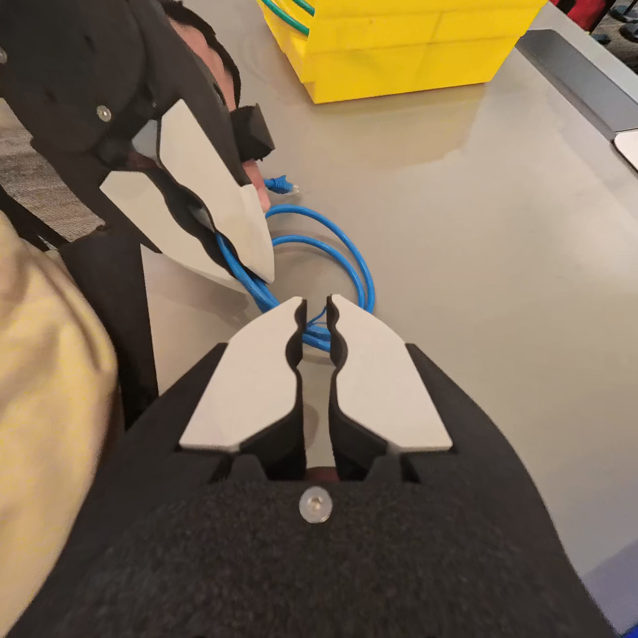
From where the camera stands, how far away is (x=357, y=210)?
0.874ft

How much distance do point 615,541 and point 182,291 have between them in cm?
35.3

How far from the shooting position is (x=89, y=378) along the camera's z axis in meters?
0.209

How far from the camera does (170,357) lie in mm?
194

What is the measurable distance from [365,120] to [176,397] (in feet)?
1.216

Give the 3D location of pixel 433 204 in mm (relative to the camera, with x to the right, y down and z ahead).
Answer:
(120, -120, 280)

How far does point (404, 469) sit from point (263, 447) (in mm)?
34

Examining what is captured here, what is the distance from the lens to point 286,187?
0.250 metres

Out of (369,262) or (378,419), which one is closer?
(378,419)

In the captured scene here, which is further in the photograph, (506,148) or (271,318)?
(506,148)

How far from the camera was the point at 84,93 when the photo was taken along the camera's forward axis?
4.48 inches

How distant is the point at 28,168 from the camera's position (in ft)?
3.464

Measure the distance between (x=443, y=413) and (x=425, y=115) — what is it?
1.310 ft

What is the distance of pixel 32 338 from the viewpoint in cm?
20.1

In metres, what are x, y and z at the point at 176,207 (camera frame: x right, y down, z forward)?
(-0.076, -0.060, 0.144)

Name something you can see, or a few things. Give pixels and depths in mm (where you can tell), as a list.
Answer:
- blue ethernet cord [359,262]
- green cord [285,16]
- yellow bin [397,58]: 301 mm
- thin blue twist tie [319,316]

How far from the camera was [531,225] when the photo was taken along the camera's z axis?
0.283m

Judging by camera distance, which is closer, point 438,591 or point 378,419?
point 438,591
